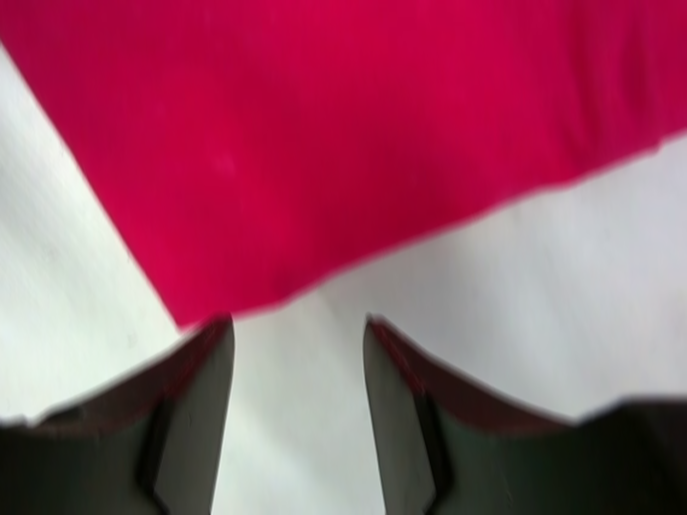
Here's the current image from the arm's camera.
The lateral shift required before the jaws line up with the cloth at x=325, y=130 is 1.0 cm to the right.
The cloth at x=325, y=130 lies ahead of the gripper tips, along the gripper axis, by 6.8 cm.
